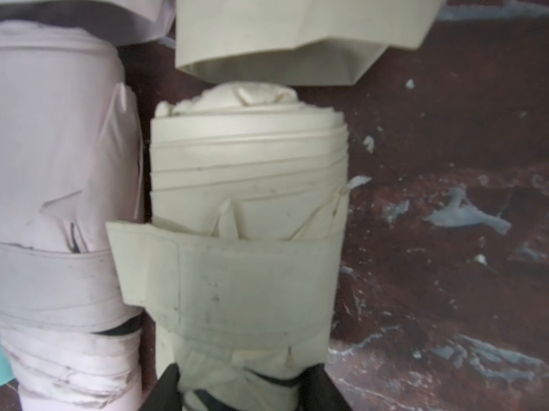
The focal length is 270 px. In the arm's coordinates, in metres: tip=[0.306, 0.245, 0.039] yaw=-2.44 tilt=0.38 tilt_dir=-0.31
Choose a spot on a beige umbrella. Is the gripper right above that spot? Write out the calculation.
Beige umbrella: pixel (246, 235)
Going straight down, the gripper lands at: (243, 375)
Error right in the picture ≈ 0.005 m
Error up in the picture ≈ 0.051 m
Picture right, in the arm's axes = (cos(yaw), sin(yaw)) = (cos(-2.44), sin(-2.44)) = (-0.764, -0.645)
Picture up, in the arm's axes = (-sin(yaw), cos(yaw)) = (0.645, -0.764)
Move = error right × picture right + error up × picture up = 0.005 × (-0.764, -0.645) + 0.051 × (0.645, -0.764) = (0.029, -0.042) m
Target = tip + move = (0.306, 0.245) + (0.029, -0.042) = (0.335, 0.203) m
Length of the move = √(0.029² + (-0.042)²) = 0.051 m
Lined up (within 0.02 m)? 0.051 ≥ 0.02, so no
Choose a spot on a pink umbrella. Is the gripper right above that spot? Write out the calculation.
Pink umbrella: pixel (39, 195)
Going straight down, the gripper lands at: (243, 375)
Error right in the picture ≈ -0.065 m
Error up in the picture ≈ 0.059 m
Picture right, in the arm's axes = (cos(yaw), sin(yaw)) = (cos(-2.44), sin(-2.44)) = (-0.764, -0.645)
Picture up, in the arm's axes = (-sin(yaw), cos(yaw)) = (0.645, -0.764)
Move = error right × picture right + error up × picture up = -0.065 × (-0.764, -0.645) + 0.059 × (0.645, -0.764) = (0.088, -0.003) m
Target = tip + move = (0.306, 0.245) + (0.088, -0.003) = (0.394, 0.242) m
Length of the move = √(0.088² + (-0.003)²) = 0.088 m
Lined up (within 0.02 m)? 0.088 ≥ 0.02, so no
